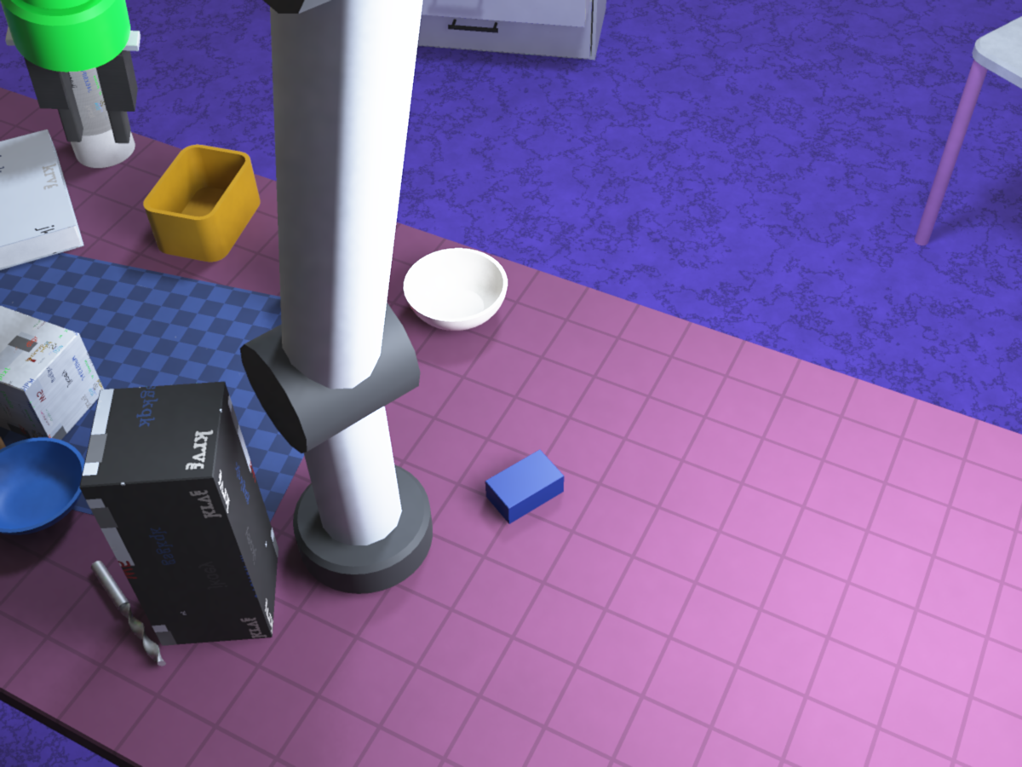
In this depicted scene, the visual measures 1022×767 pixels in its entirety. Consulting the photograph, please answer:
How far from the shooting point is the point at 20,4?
78.0 centimetres

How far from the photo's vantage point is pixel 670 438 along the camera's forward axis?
92.6cm

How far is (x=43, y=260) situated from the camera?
1.078m

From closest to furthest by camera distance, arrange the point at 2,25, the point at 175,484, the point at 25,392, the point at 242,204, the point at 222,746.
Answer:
the point at 175,484 → the point at 222,746 → the point at 25,392 → the point at 242,204 → the point at 2,25

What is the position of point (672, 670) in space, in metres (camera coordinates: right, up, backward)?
(0.112, -0.199, -0.794)

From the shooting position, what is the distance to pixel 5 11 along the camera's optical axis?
0.790m

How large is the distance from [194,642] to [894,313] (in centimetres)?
175.4

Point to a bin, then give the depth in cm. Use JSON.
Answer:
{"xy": [198, 197], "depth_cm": 113.0}

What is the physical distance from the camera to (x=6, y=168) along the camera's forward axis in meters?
1.128

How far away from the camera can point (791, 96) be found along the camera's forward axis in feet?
8.864

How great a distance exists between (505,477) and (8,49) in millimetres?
2552

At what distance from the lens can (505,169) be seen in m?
2.549

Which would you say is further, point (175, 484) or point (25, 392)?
point (25, 392)

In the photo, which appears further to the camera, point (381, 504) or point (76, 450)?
point (76, 450)

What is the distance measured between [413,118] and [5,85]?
1.017 meters

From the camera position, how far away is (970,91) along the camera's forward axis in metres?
2.079

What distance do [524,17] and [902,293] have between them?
1.044m

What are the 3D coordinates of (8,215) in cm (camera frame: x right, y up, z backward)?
(-47.4, 15.9, -108.2)
